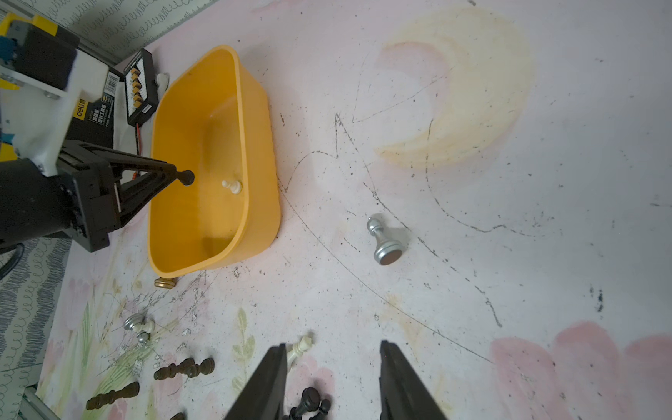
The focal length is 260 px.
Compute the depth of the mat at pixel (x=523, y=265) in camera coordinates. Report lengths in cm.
The depth is 18.8 cm.
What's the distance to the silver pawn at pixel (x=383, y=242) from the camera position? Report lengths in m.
Approximately 0.215 m.
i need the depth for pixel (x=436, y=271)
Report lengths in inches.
Somewhere near 8.4 in.
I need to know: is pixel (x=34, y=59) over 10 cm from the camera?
Yes.
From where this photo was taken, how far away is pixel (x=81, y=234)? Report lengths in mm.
201 mm, roughly.
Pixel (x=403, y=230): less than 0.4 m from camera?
Yes.
